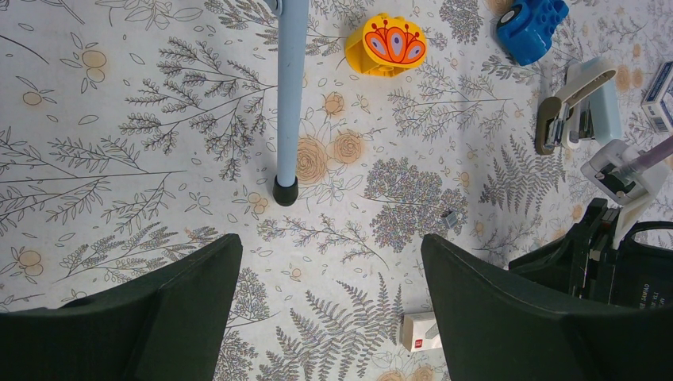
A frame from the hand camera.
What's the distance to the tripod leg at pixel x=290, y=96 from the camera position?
About 18.1cm from the camera.
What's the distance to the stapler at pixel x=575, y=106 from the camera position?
About 39.9cm from the camera.
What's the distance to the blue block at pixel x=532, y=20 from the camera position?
About 34.2cm from the camera.
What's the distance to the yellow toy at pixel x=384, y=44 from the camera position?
About 27.5cm from the camera.
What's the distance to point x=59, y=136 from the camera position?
About 21.2cm from the camera.
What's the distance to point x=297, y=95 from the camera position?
About 18.3cm from the camera.
